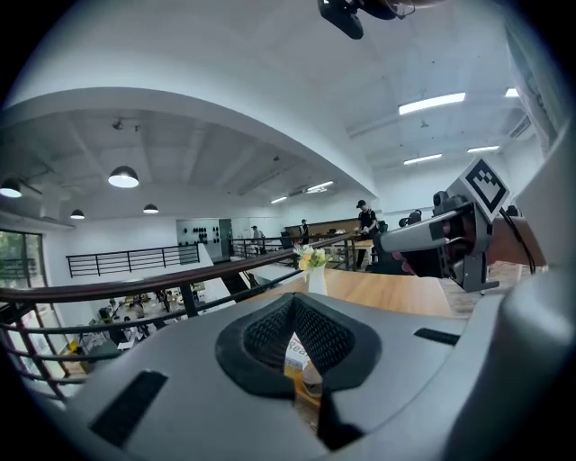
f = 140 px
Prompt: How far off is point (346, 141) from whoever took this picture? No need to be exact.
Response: About 2.9 meters.

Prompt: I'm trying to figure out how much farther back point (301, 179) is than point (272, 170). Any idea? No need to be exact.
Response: The gap is 0.8 meters.

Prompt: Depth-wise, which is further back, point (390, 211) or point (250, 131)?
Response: Point (390, 211) is the farther one.

